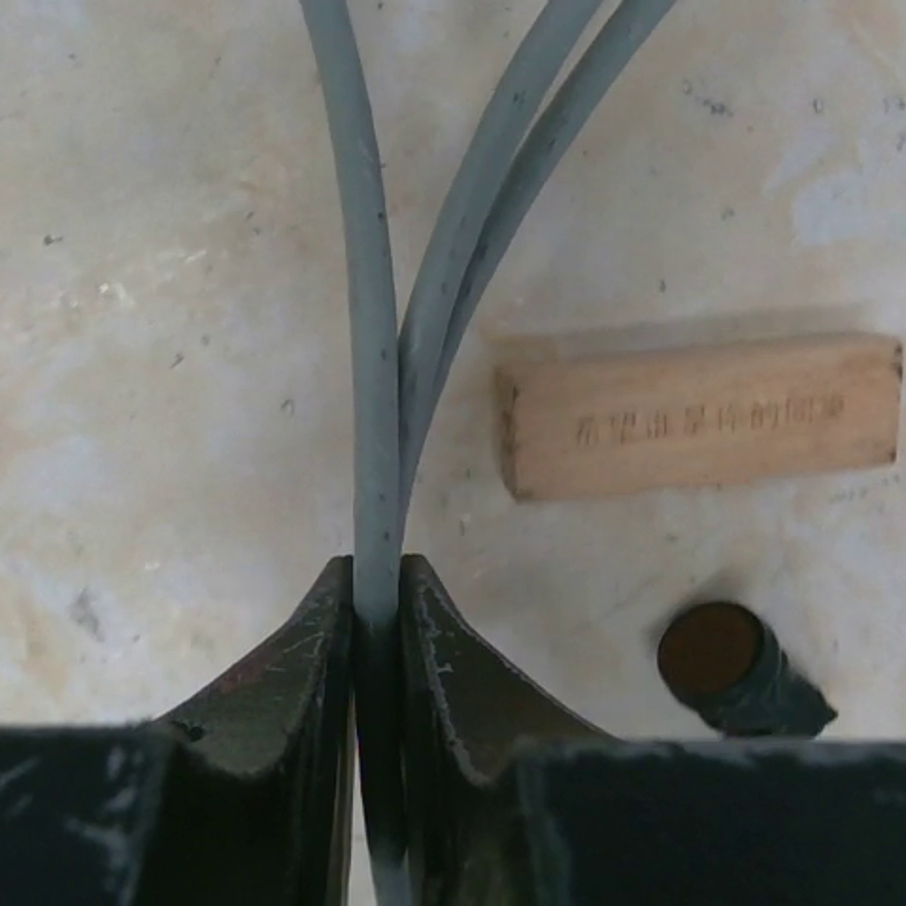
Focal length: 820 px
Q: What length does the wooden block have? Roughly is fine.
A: Around 8 cm long.
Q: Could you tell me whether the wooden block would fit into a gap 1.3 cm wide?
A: Nope
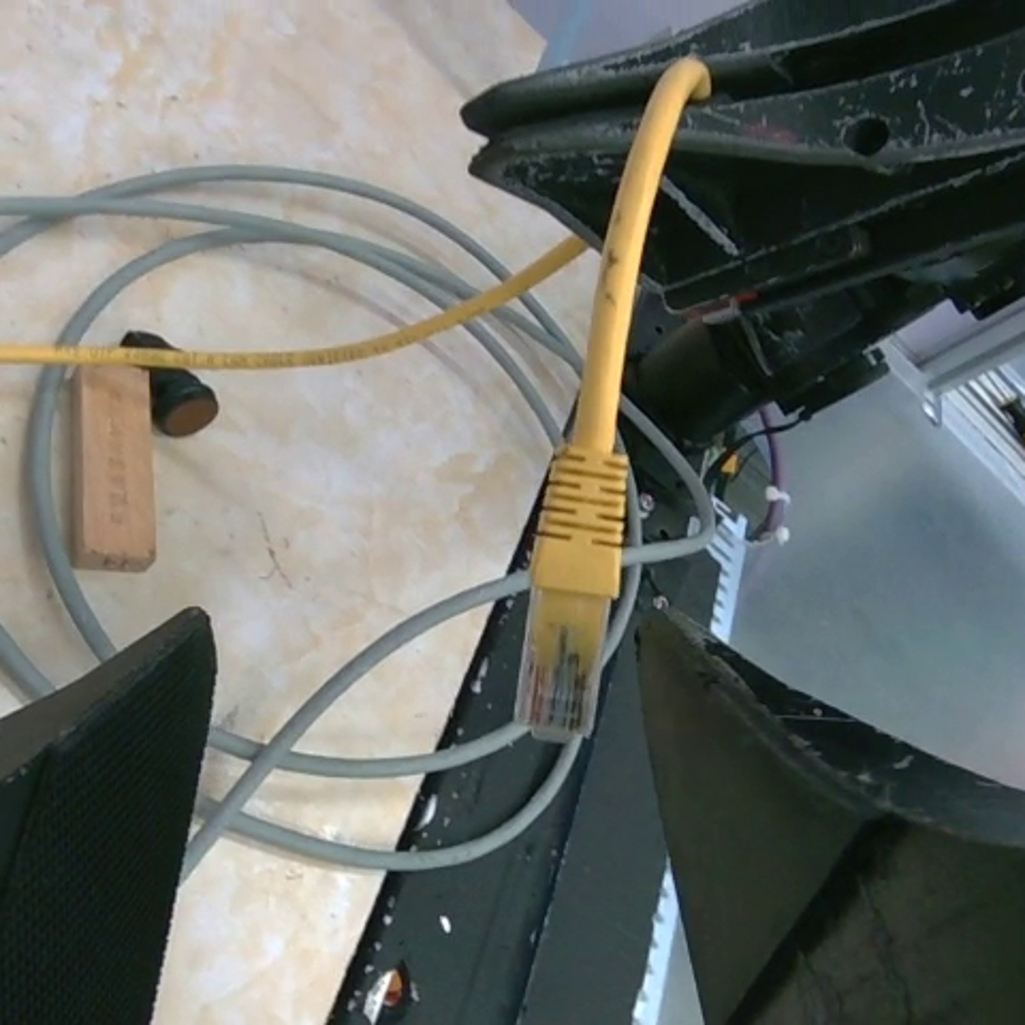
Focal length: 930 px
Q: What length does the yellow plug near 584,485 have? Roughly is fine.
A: Around 4 cm long.
